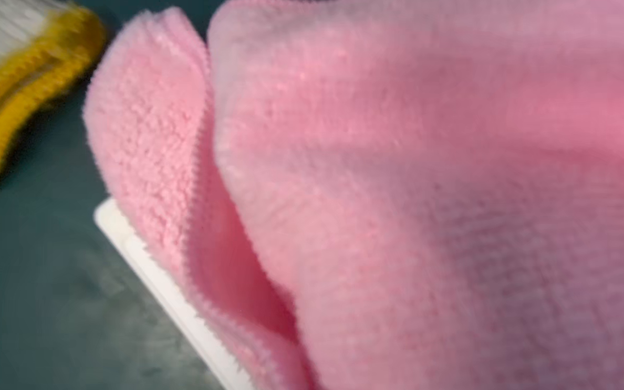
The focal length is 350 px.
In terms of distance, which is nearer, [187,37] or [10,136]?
[187,37]

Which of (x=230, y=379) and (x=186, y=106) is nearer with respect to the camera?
(x=186, y=106)

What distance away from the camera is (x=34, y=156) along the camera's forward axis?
0.133 metres

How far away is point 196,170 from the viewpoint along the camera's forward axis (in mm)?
79

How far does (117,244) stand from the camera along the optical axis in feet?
0.410

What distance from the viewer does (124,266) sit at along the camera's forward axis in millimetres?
124

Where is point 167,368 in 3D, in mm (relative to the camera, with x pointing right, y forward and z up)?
(-46, 119, -52)

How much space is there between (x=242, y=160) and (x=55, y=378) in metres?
0.109

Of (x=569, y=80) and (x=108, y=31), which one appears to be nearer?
(x=569, y=80)

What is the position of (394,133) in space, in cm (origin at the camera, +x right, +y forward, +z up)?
(1.5, 6.2, 1.0)

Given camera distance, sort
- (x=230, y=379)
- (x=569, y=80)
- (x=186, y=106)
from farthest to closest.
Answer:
1. (x=230, y=379)
2. (x=186, y=106)
3. (x=569, y=80)

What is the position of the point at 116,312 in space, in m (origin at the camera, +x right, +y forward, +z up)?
(-0.063, 0.123, -0.036)

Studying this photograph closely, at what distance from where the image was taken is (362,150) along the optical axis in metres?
0.062

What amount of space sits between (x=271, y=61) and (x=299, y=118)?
1.1 cm

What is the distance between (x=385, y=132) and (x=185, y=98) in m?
0.049

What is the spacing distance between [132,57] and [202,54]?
0.020 meters

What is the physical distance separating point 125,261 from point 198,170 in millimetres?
63

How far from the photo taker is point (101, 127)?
3.60 inches

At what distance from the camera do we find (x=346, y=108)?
6.2 cm

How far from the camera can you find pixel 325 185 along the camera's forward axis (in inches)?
2.39

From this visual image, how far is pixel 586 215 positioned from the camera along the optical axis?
5.4 cm

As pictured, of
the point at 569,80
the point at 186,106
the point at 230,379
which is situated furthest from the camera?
the point at 230,379

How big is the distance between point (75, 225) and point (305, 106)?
0.104 m
